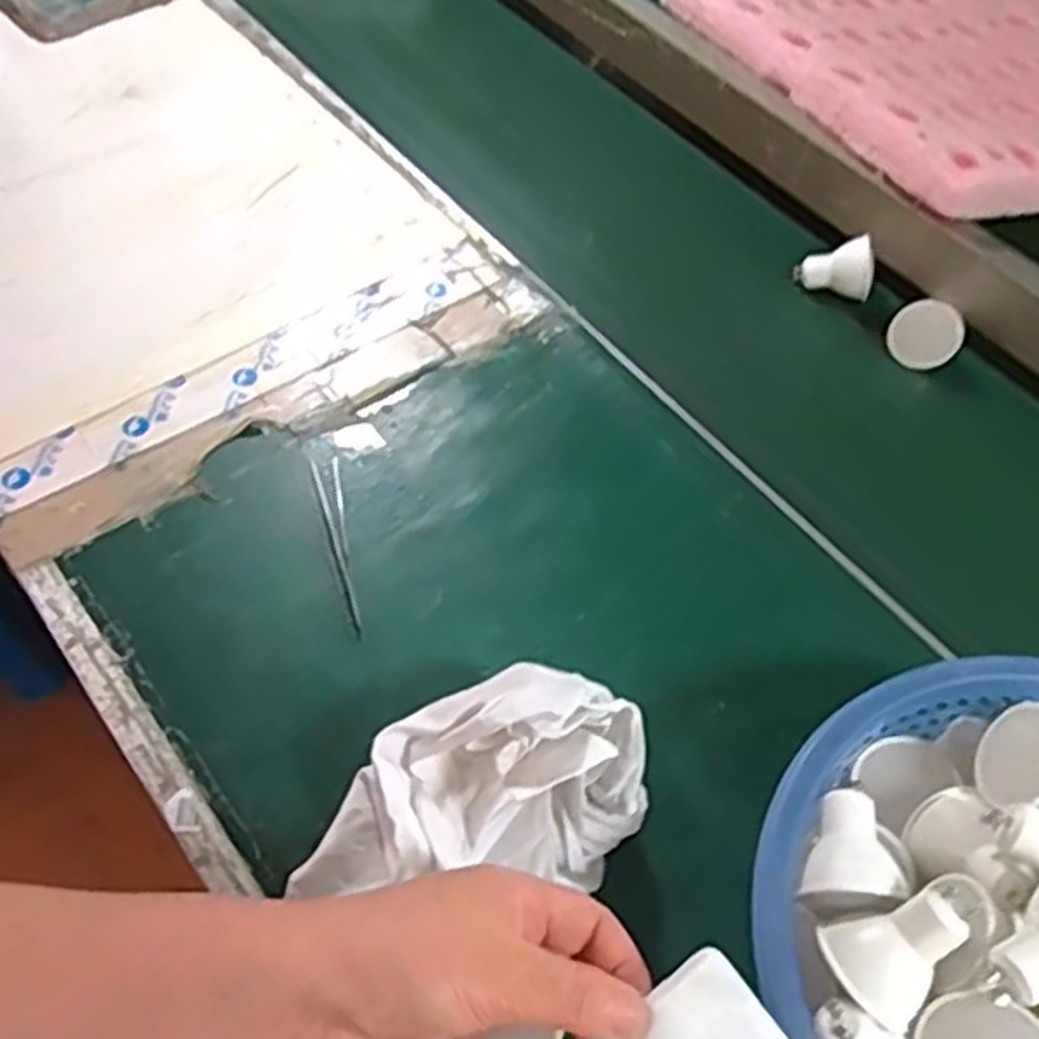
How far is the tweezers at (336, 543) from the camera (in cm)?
60.3
